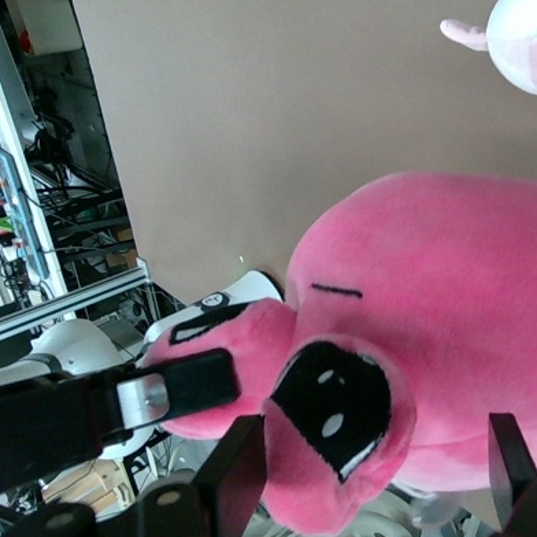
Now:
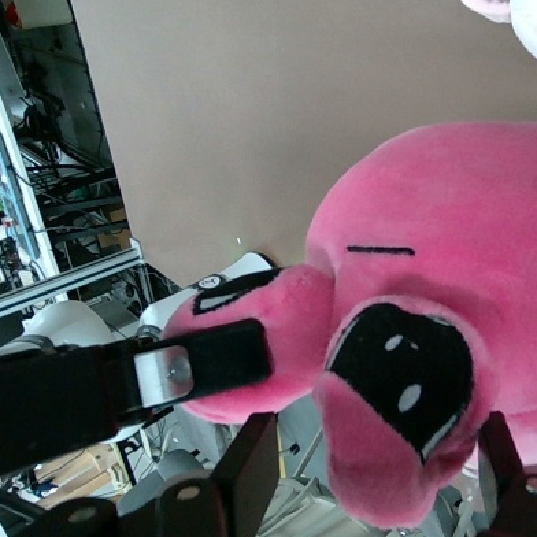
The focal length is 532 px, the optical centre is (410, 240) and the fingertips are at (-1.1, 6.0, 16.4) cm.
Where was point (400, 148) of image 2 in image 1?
[368, 197]
